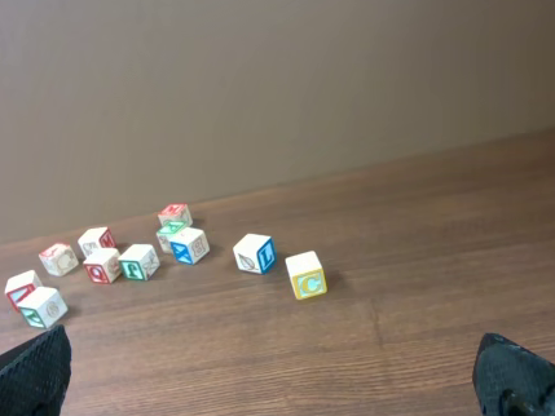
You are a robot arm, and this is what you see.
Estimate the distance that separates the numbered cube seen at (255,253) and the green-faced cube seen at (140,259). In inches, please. About 5 inches.
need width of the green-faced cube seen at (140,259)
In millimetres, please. About 43 millimetres.
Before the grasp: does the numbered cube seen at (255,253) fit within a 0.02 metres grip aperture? No.
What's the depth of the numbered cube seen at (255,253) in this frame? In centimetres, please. About 43 centimetres.
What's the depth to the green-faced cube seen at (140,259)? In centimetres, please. About 47 centimetres.
